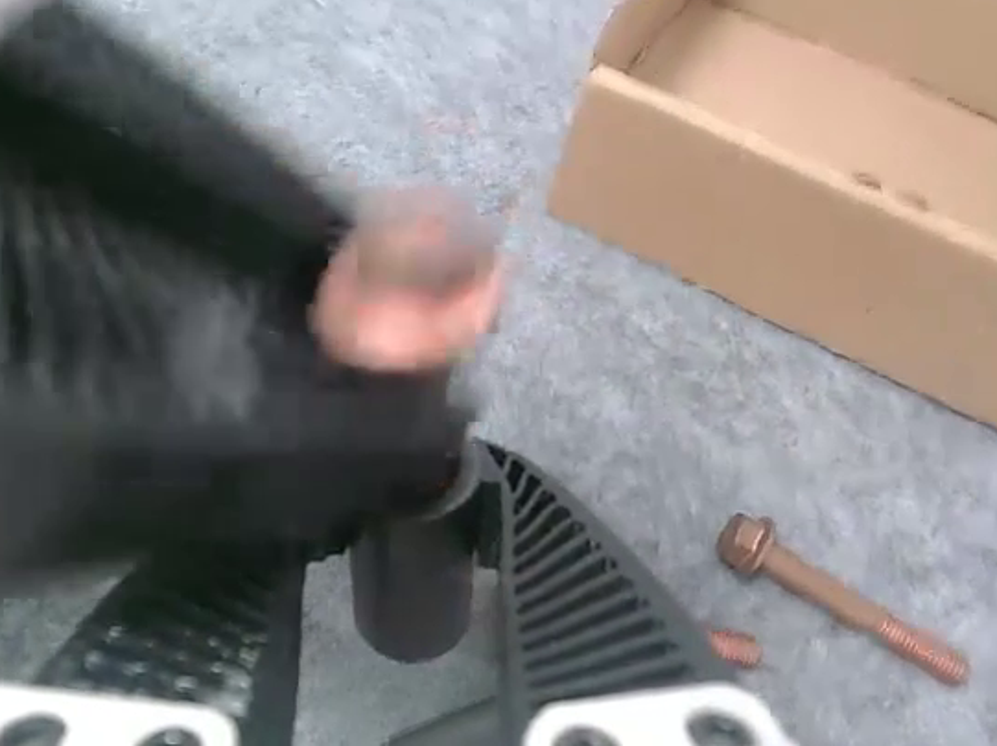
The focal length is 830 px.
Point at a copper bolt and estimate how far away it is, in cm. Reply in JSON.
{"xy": [747, 547], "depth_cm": 23.9}
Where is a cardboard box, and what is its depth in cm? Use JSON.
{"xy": [804, 129], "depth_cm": 37.3}
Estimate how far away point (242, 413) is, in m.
0.088
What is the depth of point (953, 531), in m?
0.269
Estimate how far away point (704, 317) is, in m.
0.305
